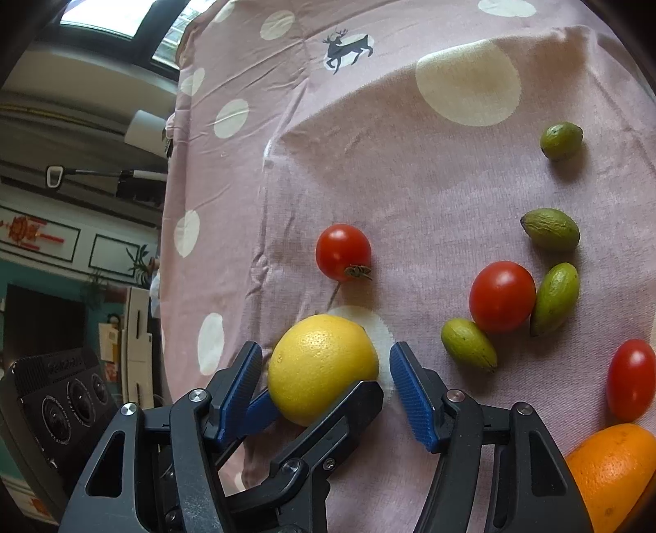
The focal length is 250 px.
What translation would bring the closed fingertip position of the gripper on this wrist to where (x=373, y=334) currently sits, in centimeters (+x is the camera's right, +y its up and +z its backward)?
(2.5, 0.7, -0.4)

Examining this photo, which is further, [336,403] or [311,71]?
[311,71]

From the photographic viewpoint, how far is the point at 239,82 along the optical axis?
288mm

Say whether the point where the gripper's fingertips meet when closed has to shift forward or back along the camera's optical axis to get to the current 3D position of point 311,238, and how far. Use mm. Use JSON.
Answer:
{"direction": "forward", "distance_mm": 37}

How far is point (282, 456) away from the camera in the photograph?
0.229ft

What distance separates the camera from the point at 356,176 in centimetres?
15.3

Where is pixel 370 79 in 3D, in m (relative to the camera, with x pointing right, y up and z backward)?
(0.038, 0.172, -0.163)

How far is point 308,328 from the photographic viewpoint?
111 mm

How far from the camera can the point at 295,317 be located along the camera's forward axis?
157 mm

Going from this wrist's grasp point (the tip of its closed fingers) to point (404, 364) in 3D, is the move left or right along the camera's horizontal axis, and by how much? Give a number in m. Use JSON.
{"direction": "right", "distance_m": 0.030}

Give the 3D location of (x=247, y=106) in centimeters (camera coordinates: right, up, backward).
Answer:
(-11.2, 24.9, -28.7)

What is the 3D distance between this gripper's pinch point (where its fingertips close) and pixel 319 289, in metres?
0.044

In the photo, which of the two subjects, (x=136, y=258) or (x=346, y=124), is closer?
(x=346, y=124)

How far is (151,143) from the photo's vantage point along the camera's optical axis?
76.5 cm

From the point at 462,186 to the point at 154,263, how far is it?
7.549 ft

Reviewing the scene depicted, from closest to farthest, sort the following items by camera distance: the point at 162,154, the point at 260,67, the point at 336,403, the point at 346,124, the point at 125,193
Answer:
1. the point at 336,403
2. the point at 346,124
3. the point at 260,67
4. the point at 162,154
5. the point at 125,193

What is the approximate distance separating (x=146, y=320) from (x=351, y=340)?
6.935 feet

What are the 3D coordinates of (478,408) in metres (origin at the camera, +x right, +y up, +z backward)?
(0.050, -0.042, -0.064)

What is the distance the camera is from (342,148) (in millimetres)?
156

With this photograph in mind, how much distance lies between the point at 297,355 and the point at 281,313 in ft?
0.188

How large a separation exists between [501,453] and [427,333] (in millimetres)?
70

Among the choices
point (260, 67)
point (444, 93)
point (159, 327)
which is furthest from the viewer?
point (159, 327)

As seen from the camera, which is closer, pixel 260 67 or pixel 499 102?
pixel 499 102

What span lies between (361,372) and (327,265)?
6.1 cm

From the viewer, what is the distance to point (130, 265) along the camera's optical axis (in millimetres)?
1775

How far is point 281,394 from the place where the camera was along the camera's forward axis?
0.335ft

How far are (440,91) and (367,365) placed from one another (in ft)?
0.522
